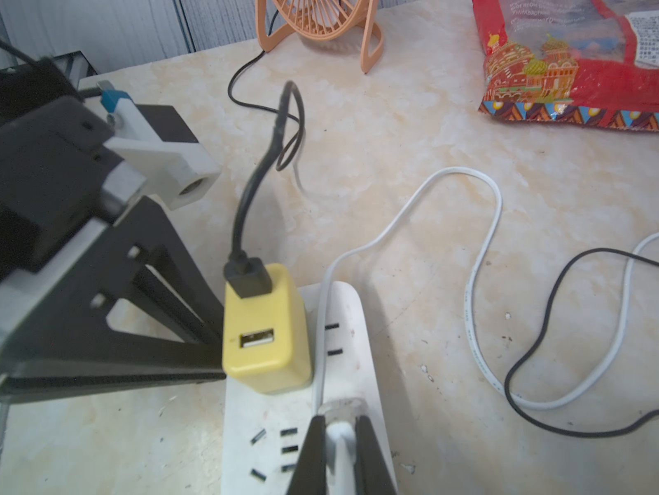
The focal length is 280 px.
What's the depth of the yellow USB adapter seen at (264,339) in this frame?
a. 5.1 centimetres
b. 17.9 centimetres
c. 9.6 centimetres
c
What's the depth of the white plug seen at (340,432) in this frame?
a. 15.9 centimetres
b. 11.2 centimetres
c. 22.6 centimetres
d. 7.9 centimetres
d
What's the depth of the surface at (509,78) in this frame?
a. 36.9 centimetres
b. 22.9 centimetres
b
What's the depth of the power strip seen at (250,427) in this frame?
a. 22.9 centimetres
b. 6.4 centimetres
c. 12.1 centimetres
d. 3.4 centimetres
c
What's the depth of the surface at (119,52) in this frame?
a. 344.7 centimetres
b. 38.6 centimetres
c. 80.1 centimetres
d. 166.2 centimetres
b
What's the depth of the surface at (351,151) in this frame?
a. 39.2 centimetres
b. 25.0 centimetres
b
